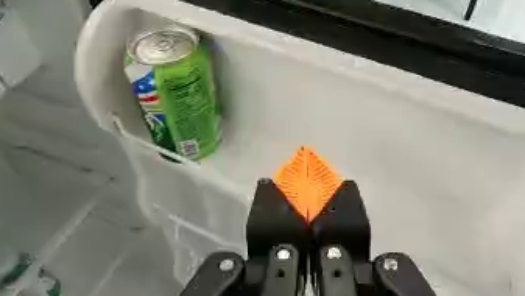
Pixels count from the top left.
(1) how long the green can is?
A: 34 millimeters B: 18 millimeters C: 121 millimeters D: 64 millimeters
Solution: C
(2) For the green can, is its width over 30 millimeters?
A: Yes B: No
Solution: A
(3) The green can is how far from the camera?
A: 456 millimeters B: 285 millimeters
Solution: B
